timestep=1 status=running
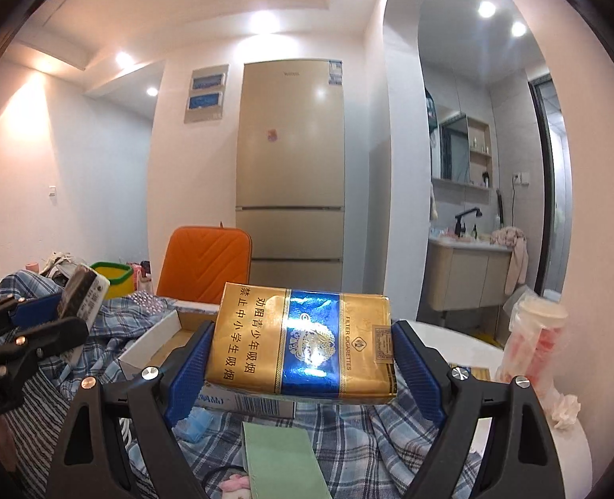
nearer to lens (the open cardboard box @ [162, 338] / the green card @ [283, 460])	green card
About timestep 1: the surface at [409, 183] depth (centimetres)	118.9
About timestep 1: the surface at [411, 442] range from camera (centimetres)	16.3
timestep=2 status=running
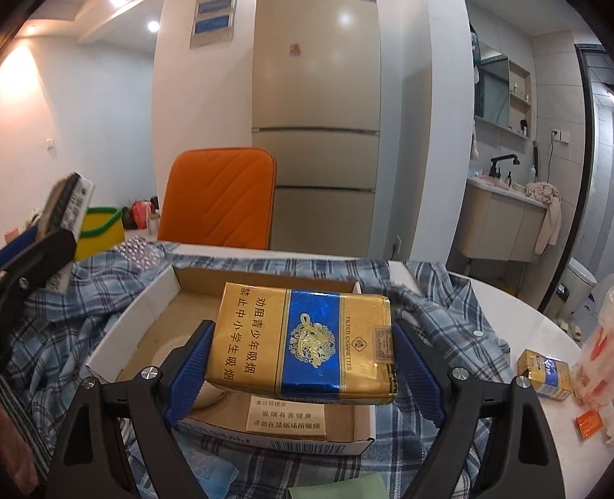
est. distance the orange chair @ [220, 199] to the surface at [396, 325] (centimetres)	47.1
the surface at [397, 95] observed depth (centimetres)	122.3
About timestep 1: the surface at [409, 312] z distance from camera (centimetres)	130.6
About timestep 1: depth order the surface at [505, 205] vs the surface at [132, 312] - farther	surface at [505, 205]
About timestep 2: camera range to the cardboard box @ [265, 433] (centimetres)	13.0
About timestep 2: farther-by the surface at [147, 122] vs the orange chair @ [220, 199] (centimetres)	190.9
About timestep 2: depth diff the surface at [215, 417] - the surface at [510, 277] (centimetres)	-139.0
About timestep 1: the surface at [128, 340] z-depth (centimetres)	32.9
